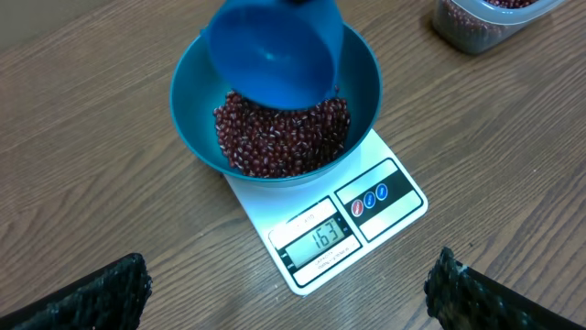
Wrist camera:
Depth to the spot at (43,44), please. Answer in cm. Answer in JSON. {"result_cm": 39.8}
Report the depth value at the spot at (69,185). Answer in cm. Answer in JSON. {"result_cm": 31.6}
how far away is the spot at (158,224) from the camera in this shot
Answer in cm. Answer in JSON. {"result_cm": 29.6}
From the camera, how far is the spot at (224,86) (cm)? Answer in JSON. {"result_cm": 29.6}
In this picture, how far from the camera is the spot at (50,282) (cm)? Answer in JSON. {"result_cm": 27.8}
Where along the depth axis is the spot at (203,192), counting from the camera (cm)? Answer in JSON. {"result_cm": 30.8}
